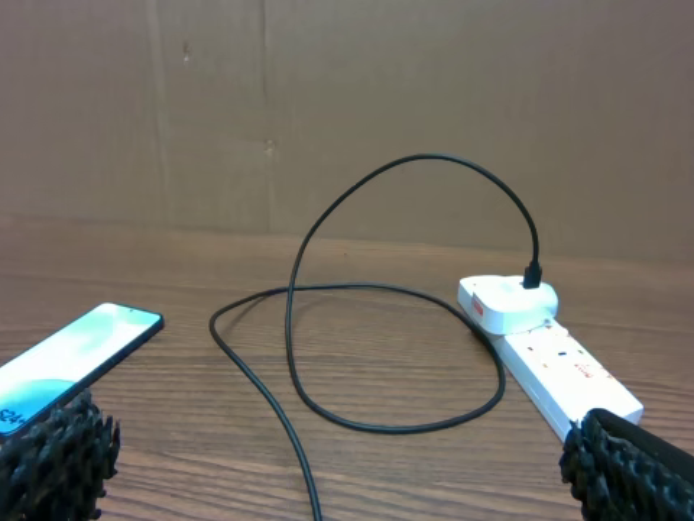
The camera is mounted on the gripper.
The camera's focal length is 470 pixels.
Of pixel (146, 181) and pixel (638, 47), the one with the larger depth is pixel (146, 181).
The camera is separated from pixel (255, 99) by 57.6 cm.
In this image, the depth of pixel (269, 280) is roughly 53.3 cm.
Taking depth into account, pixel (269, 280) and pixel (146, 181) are 25.1 cm apart.
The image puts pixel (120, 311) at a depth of 44.9 cm.
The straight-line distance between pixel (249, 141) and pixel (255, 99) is 5.3 cm.
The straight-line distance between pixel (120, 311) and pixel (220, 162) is 24.8 cm.
